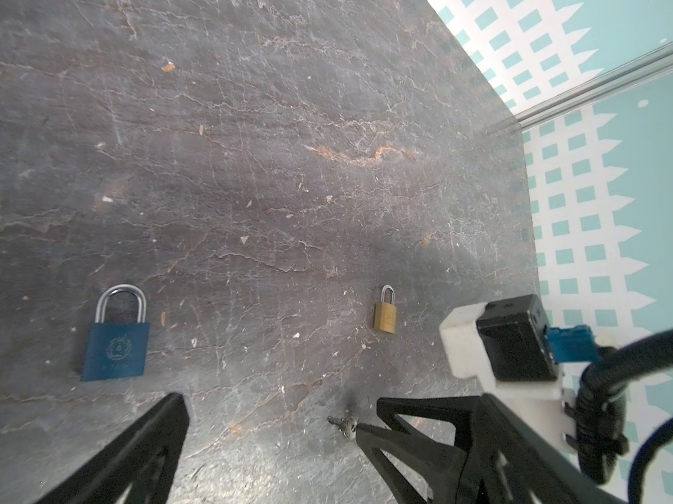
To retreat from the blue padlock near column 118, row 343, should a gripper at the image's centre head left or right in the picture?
right
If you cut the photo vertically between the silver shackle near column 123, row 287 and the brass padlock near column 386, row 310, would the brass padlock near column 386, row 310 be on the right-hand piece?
yes
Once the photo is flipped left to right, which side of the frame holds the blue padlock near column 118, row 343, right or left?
right
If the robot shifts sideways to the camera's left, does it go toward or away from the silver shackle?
toward
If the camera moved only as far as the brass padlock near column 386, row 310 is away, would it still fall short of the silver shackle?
no
